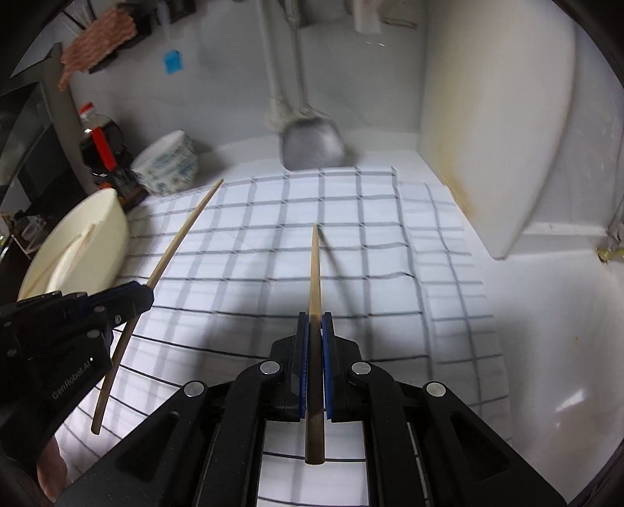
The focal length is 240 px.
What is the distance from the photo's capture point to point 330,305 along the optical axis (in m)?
0.206

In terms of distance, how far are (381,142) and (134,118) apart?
19.76 inches

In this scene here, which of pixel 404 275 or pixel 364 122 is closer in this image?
pixel 404 275

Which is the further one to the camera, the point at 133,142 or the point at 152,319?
the point at 133,142

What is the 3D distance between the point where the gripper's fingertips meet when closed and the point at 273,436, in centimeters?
9.3

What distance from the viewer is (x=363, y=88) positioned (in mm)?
313

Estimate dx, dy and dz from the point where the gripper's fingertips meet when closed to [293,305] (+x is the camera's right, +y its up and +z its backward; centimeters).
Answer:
(-1.8, 0.1, -8.2)

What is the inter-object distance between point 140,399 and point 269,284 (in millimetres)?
179

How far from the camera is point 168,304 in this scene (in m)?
0.226

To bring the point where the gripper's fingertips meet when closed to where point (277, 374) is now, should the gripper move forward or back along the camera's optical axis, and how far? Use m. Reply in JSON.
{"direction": "back", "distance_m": 0.058}

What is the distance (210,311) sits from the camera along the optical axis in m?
0.216

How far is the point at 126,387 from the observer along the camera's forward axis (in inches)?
6.45

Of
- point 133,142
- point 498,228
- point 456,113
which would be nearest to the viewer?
point 498,228

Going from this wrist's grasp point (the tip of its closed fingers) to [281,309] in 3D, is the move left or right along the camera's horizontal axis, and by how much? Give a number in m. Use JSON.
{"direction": "left", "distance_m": 0.029}

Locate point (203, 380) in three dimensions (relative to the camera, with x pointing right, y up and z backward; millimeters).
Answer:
(-93, -97, -171)

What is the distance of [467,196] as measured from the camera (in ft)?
0.824

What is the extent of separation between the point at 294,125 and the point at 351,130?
12.7 centimetres

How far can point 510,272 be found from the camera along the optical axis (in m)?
0.203

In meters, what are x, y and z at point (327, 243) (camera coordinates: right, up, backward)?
(0.015, 0.024, -0.254)

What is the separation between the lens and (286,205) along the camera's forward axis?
0.295 metres

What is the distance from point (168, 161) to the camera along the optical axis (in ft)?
1.003

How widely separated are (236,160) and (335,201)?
0.818ft

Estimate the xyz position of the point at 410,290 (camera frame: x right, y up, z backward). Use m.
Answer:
(0.086, -0.022, -0.200)

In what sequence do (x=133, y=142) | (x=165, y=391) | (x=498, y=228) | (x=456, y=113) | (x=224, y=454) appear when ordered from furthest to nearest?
(x=133, y=142) → (x=456, y=113) → (x=498, y=228) → (x=165, y=391) → (x=224, y=454)

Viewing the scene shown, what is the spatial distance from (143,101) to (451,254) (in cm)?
57.6

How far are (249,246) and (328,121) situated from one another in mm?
211

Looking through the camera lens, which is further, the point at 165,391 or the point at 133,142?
the point at 133,142
